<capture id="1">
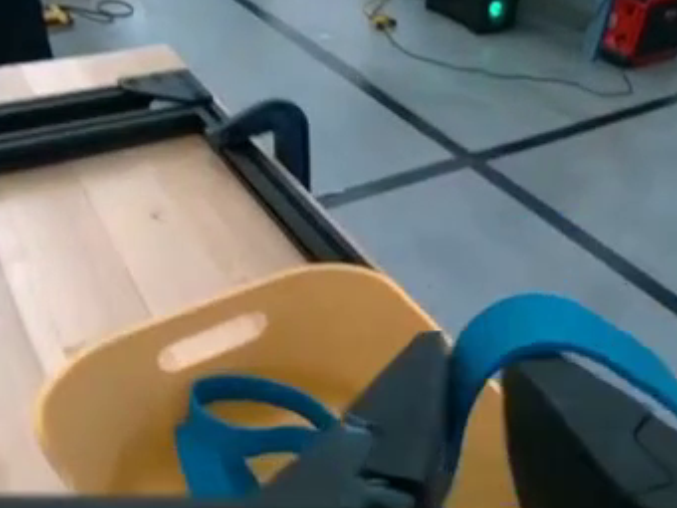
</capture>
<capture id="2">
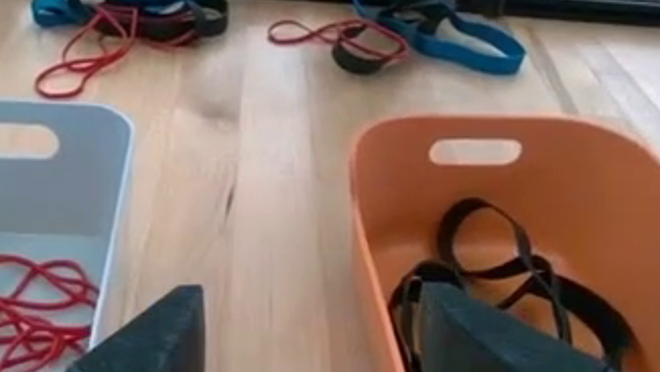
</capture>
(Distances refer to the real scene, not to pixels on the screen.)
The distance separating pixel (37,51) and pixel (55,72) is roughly 4 cm.
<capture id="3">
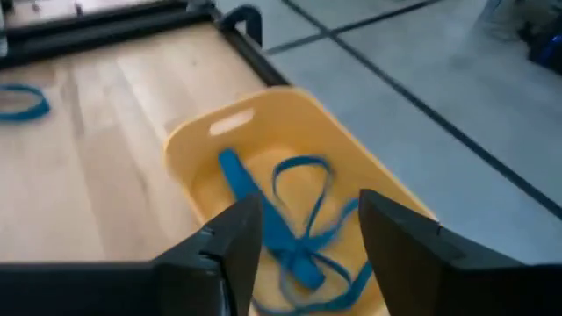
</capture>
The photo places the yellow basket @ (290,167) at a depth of 31 cm.
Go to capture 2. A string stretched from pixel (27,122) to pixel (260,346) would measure 15 cm.
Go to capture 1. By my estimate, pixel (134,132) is 52 cm from the camera.
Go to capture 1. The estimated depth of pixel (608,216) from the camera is 194 cm.
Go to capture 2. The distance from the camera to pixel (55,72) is 46 cm.
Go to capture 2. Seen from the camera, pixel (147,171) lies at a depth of 39 cm.
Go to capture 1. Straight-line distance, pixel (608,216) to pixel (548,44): 149 cm.
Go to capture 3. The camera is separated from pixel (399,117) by 159 cm.
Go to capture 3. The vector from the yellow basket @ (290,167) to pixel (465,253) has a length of 25 cm.
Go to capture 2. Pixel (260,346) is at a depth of 30 cm.
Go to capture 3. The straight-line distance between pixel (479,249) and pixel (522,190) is 171 cm.
